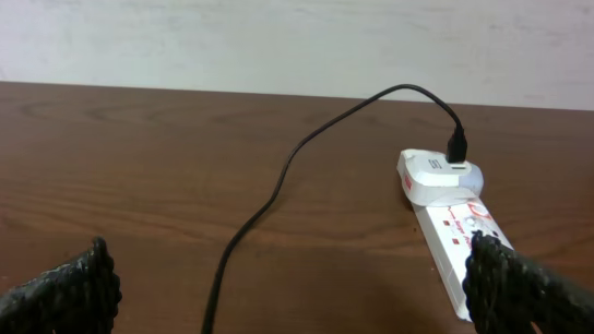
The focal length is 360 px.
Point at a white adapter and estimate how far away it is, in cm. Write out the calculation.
Location: (442, 183)
Edge pixels: (440, 153), (440, 205)
Size in pixels = 205 - 153 = 52 px
True size ~ 5.0 cm
Distance = focal length * true size / size in pixels = 360 * 5.0 / 52 = 34.6 cm
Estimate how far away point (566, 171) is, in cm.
43.5
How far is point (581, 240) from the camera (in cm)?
33.5
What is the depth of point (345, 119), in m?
0.535
